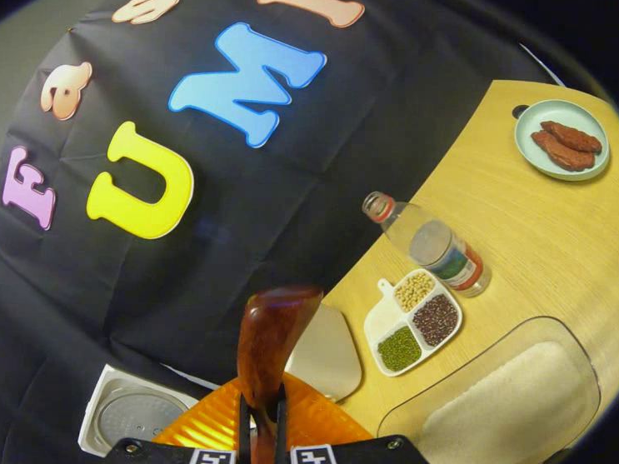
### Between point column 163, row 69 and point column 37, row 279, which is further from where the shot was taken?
Point column 37, row 279.

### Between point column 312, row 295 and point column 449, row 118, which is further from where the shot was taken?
Point column 449, row 118.

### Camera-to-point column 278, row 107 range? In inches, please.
22.6 in.

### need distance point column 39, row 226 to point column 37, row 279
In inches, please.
10.8 in.

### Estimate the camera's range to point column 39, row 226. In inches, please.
22.3 in.

